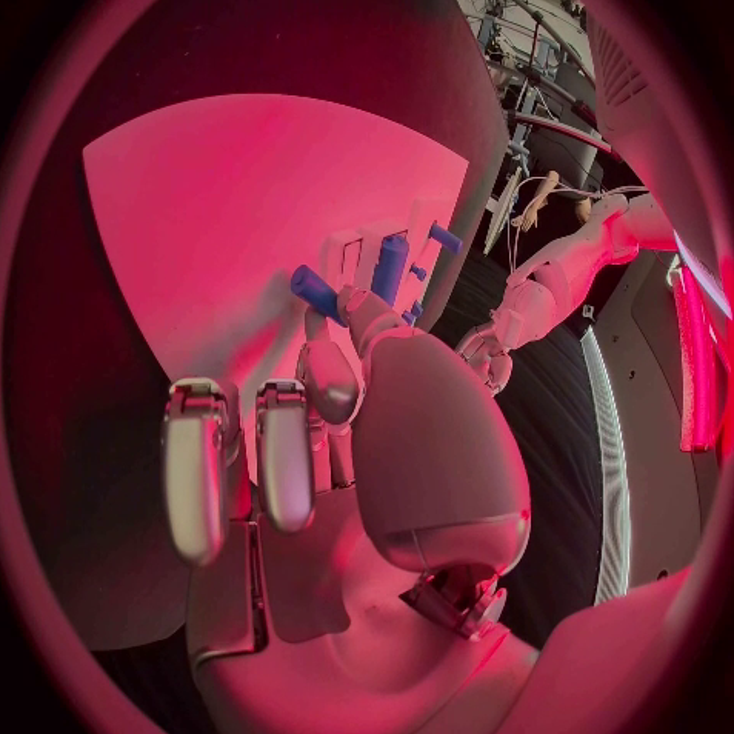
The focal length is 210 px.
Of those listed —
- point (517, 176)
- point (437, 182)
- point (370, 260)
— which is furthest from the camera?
point (517, 176)

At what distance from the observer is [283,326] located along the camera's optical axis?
5.23 inches

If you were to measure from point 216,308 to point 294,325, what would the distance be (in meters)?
0.06

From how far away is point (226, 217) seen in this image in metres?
0.07

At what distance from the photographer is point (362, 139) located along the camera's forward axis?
10.0 centimetres

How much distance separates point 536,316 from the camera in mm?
286

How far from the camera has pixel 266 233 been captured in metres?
0.09

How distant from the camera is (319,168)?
0.300 ft

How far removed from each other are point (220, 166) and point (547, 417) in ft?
5.77

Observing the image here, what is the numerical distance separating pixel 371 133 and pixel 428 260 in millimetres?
211

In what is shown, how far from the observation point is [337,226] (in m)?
0.12

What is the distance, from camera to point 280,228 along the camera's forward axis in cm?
9.4

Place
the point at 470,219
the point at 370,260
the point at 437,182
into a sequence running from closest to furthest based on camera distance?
1. the point at 370,260
2. the point at 437,182
3. the point at 470,219

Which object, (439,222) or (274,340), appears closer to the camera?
(274,340)

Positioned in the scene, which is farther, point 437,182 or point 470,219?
point 470,219

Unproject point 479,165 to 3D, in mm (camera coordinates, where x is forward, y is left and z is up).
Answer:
(289, -216, 306)

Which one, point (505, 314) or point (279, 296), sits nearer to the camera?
point (279, 296)

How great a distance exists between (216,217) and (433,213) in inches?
9.37

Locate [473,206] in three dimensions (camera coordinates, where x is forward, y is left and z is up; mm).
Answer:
(390, -248, 296)

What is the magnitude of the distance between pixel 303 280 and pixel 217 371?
0.07 meters

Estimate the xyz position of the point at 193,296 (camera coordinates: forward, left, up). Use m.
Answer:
(0.072, 0.079, 0.026)

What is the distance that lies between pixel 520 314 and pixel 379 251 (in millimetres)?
293

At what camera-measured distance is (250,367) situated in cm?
12.4
